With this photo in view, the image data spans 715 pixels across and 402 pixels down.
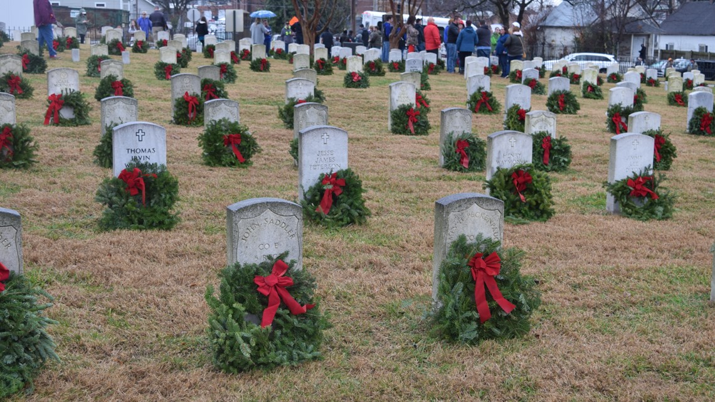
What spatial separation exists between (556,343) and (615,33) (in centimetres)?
5357

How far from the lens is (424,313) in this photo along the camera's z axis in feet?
19.1

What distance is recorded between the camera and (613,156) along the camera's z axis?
9547 mm

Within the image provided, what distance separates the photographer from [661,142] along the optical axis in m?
12.5

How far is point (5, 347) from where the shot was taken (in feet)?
15.1

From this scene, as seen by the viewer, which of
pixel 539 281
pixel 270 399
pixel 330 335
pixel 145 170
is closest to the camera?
pixel 270 399

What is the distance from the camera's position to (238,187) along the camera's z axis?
34.3 feet

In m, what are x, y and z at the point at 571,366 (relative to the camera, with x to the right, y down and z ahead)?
(1.37, 1.07, 5.24)

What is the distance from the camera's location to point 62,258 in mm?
7180

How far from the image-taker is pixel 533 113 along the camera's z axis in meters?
12.3

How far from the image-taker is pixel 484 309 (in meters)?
5.54

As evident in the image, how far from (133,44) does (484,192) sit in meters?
24.8

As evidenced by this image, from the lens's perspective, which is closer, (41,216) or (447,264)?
(447,264)

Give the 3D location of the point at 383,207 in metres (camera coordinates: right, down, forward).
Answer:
(0.31, 0.08, 9.73)

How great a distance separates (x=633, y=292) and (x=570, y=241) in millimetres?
1653

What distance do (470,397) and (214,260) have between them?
10.6ft

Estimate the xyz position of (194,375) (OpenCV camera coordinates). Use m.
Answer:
(-1.00, 1.07, 5.00)

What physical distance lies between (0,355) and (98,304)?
1562 millimetres

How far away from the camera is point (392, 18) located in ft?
104

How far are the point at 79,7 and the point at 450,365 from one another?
57.4 m

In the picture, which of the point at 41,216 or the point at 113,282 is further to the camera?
the point at 41,216

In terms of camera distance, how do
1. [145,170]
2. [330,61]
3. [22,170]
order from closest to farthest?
[145,170] → [22,170] → [330,61]

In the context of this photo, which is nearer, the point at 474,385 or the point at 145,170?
the point at 474,385
